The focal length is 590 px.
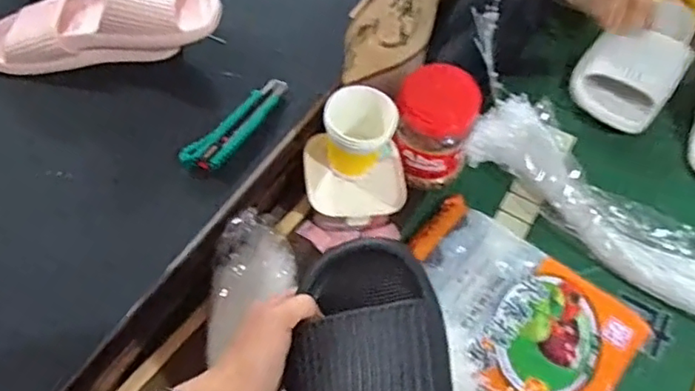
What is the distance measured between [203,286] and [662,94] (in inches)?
24.79

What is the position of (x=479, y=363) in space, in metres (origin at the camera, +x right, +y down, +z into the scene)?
(0.131, 0.170, 0.646)

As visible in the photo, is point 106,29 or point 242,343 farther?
point 106,29

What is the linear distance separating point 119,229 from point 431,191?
0.45 meters

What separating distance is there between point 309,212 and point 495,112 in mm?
267

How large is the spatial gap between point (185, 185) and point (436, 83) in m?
0.41

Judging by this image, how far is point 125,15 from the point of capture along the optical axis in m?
0.63

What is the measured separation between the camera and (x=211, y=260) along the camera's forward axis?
0.64m

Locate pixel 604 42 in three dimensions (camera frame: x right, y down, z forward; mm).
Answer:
(339, -207, 844)

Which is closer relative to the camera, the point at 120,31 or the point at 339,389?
the point at 339,389

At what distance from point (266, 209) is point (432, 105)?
23.1 cm

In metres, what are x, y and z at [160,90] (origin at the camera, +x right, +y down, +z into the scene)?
(-0.267, -0.149, 0.805)

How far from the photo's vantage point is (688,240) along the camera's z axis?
727 mm

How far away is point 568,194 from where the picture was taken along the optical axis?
0.74 meters

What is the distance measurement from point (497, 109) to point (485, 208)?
5.02 inches

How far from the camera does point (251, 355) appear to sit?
15.08 inches

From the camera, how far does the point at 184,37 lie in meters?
0.67

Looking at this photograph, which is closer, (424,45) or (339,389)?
(339,389)

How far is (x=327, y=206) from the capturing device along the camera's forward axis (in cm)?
68.3

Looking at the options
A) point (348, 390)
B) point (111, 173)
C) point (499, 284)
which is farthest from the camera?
point (111, 173)

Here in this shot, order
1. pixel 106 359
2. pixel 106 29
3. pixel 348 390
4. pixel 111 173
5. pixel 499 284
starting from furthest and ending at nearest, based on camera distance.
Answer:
pixel 111 173
pixel 499 284
pixel 106 29
pixel 106 359
pixel 348 390

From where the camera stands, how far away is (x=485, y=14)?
813 millimetres

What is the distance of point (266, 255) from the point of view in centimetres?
63.9
